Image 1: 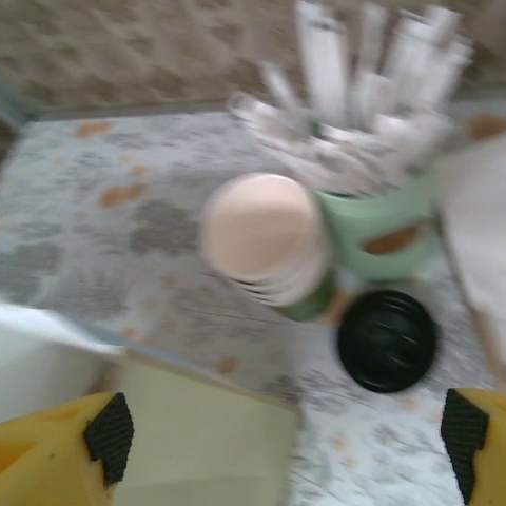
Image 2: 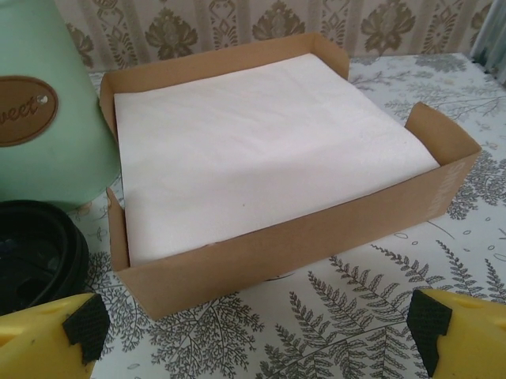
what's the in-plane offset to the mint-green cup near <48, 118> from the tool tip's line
Left by 5.1 inches / up by 1.2 inches.

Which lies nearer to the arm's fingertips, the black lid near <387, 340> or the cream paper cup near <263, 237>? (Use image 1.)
The cream paper cup.

